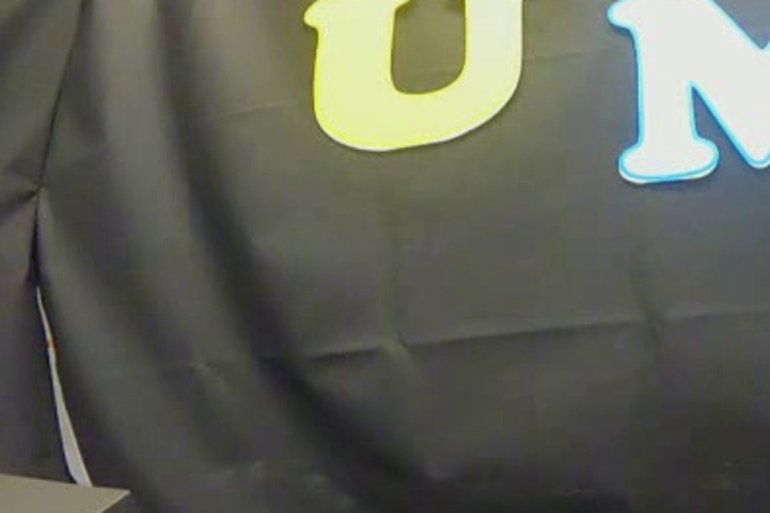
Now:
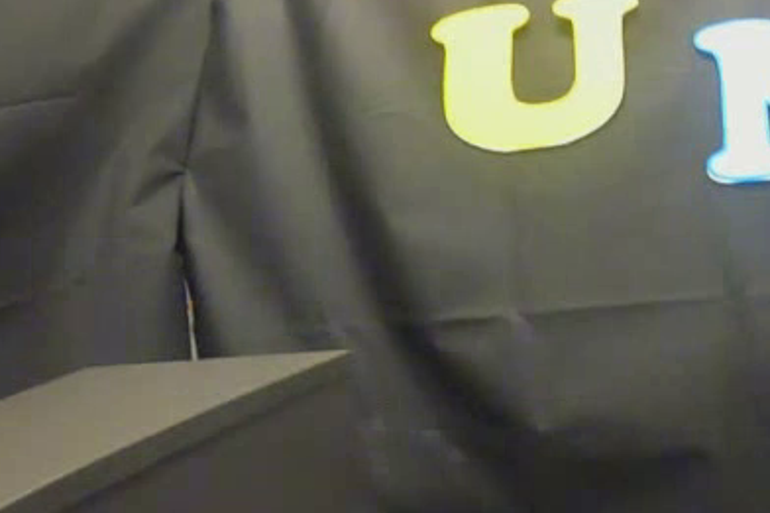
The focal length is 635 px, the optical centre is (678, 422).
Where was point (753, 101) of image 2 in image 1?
[675, 84]
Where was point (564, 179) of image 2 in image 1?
[450, 182]
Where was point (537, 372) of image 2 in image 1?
[423, 411]
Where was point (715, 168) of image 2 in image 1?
[629, 165]
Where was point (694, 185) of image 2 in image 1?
[603, 186]
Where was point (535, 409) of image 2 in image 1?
[425, 454]
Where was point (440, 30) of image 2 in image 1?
[315, 12]
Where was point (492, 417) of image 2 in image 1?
[378, 463]
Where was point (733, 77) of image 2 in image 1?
[653, 57]
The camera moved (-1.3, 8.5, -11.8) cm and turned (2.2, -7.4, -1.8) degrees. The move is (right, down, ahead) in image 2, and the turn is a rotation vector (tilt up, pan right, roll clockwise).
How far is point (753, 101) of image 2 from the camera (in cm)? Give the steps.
Same point in image 1: (675, 84)
Lens distortion: too large to triangulate
Depth by eye ≈ 74.9 cm
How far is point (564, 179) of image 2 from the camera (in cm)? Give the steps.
Same point in image 1: (450, 182)
Lens distortion: too large to triangulate
Depth by eye ≈ 80.7 cm
